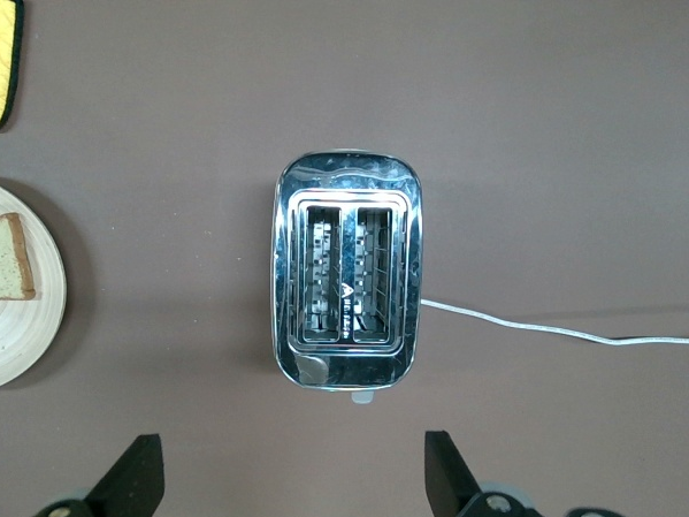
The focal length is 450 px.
Does the direction the gripper faces take it within 2.5 cm of the toaster seen at (346, 287)? Answer yes or no.
Answer: No
How far is it, along the gripper's heading, from the fingertips to the toaster seen at (346, 287)? I need it in centimeters. Reply in plain English.
Answer: Around 30.3 cm forward.
